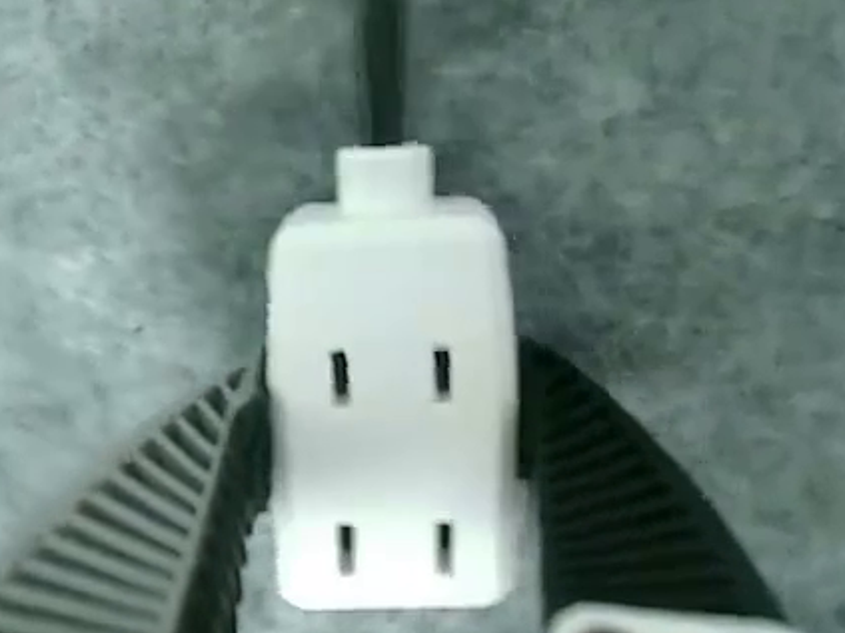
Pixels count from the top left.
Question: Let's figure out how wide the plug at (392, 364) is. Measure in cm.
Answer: 3.0

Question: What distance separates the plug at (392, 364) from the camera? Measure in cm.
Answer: 10.7

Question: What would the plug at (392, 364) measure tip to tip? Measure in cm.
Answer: 5.6

